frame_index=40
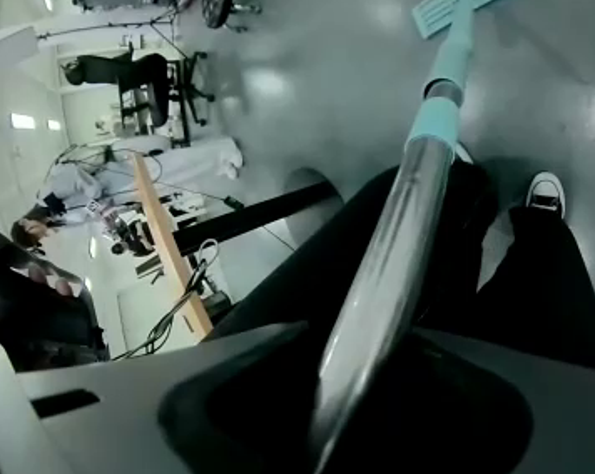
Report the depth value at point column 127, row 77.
153 cm
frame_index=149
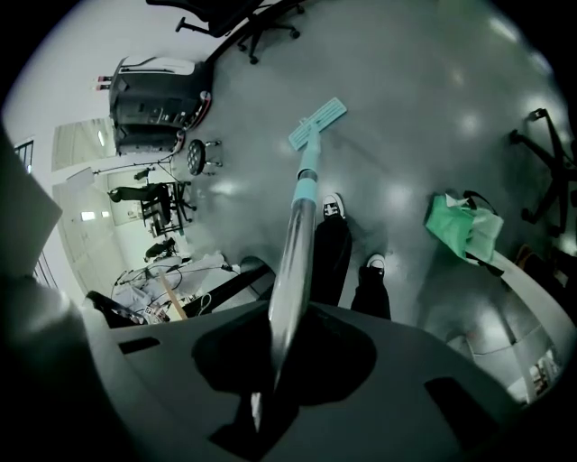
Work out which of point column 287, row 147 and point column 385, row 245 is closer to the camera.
point column 385, row 245
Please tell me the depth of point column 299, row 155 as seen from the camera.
74 cm
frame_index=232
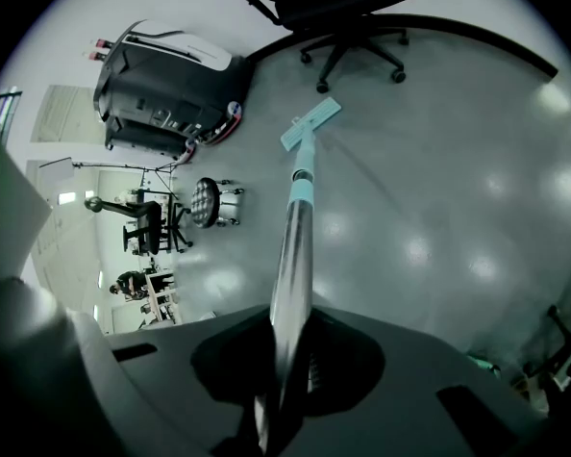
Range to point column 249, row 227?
95 cm
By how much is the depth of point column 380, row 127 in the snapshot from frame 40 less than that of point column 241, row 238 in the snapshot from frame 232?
19 cm
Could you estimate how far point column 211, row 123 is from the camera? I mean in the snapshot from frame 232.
91 cm
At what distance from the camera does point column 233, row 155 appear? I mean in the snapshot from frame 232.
104 cm
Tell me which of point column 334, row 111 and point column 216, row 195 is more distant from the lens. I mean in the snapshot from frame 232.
point column 216, row 195
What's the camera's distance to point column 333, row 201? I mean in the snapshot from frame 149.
68 cm
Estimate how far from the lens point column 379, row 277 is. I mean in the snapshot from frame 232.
53 cm
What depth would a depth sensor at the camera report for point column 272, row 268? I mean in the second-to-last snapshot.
113 cm
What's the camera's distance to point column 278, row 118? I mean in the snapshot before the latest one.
74 cm
